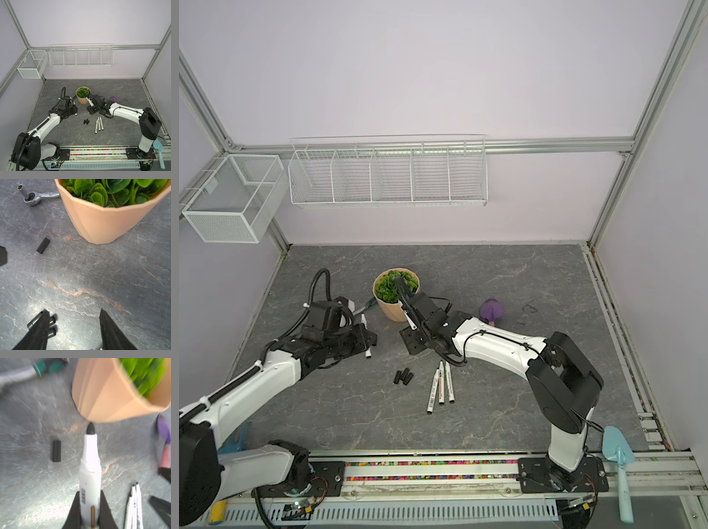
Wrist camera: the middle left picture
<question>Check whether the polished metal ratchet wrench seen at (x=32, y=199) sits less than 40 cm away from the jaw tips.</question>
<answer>yep</answer>
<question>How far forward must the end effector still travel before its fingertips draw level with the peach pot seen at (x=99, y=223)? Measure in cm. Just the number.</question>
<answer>5.1</answer>
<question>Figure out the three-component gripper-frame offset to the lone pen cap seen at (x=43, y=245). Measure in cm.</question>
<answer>left 6.8 / up 1.9 / forward 14.9</answer>
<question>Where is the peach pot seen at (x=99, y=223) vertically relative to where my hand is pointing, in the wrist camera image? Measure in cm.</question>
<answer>up 7.5</answer>
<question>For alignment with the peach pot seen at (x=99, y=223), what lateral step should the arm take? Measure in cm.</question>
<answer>right 2.9</answer>
